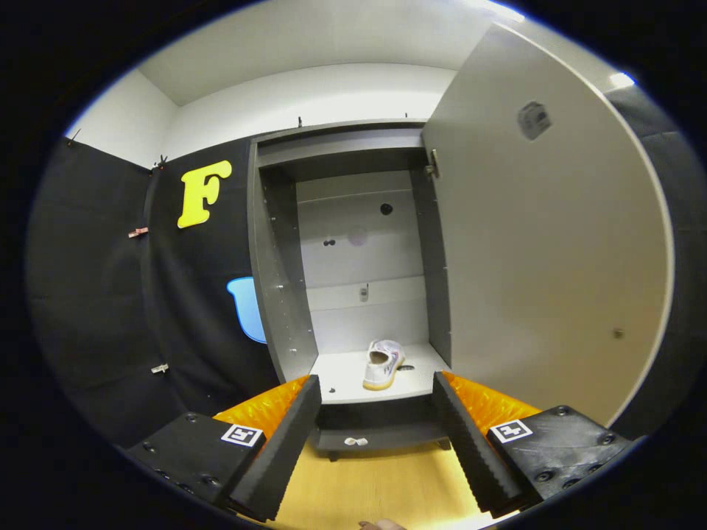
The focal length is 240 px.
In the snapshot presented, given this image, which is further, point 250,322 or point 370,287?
point 250,322

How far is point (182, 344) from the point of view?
724mm

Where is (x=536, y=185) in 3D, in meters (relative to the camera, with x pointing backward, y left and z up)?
(-0.163, -0.165, 0.088)

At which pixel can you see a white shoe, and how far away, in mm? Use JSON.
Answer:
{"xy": [382, 364], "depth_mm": 488}

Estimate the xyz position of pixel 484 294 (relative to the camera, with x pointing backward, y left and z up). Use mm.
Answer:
(-297, -181, -46)

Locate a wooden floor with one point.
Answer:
(378, 486)

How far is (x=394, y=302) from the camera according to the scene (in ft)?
2.277

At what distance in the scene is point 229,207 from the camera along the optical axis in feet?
2.677

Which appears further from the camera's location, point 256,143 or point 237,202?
point 237,202

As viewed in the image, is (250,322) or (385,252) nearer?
(385,252)

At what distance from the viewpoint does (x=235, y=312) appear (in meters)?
0.791

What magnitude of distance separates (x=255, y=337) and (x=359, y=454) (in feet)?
1.870

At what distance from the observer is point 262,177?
0.446 meters

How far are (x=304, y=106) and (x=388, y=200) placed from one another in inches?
29.75

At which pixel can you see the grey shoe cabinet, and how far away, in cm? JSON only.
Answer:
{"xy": [280, 294], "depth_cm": 48.7}

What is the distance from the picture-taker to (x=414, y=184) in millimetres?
632

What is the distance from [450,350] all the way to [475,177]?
1.279 ft

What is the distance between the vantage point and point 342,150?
0.409 m

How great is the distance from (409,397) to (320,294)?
1.366 ft

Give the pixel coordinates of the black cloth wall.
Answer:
(121, 309)

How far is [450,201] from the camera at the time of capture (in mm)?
364
